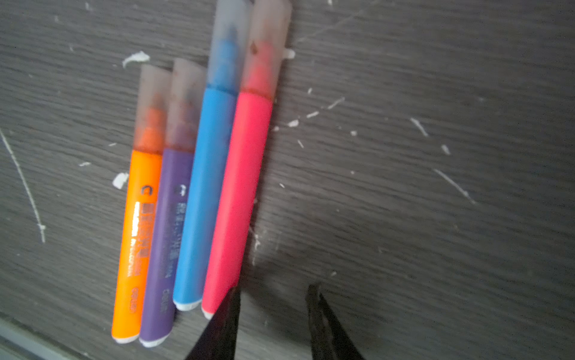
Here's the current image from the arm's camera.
teleop check: sideways distance from claw to the capped pens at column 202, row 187, in inches? Answer in a sentence. -> To line the gripper up with the capped pens, it needs to move 1.3 in to the left.
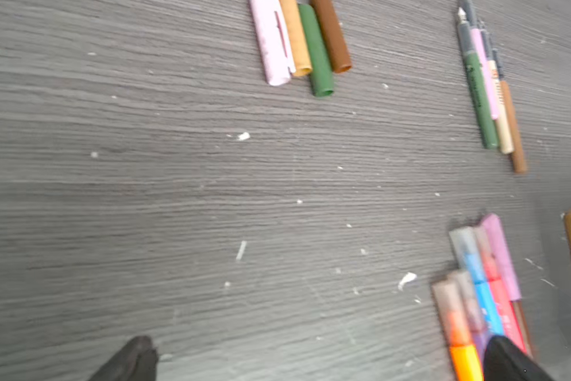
teleop check: sideways distance from claw to the uncapped pens at column 490, row 91, in inches? Answer in a sentence. -> To line the gripper up with the uncapped pens at column 490, row 91, it needs to move 6.2 in to the right.
